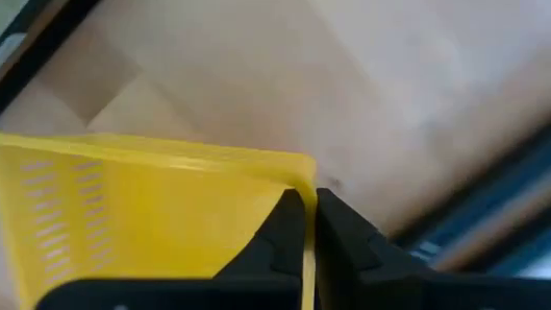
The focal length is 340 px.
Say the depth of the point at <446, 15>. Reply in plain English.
176 millimeters or so.
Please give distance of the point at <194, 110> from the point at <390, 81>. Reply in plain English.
approx 110 millimeters
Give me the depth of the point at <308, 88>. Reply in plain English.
That's 184 millimeters.
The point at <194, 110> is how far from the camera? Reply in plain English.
Close to 184 millimeters.
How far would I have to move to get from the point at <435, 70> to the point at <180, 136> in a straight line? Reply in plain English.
It comes to 147 millimeters.
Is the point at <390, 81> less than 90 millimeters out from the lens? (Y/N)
N
